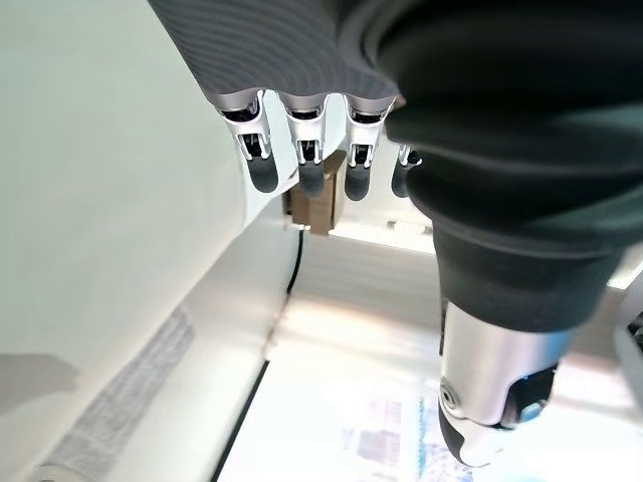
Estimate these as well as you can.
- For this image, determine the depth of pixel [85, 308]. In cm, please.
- Somewhere near 33.5 centimetres.
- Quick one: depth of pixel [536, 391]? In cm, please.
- Close to 6.3 centimetres.
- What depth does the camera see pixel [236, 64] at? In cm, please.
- 7.4 centimetres, roughly.
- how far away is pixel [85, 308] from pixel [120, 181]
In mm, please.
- It comes to 142 millimetres.
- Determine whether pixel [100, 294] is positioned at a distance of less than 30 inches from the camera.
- yes
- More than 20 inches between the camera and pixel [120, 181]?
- no
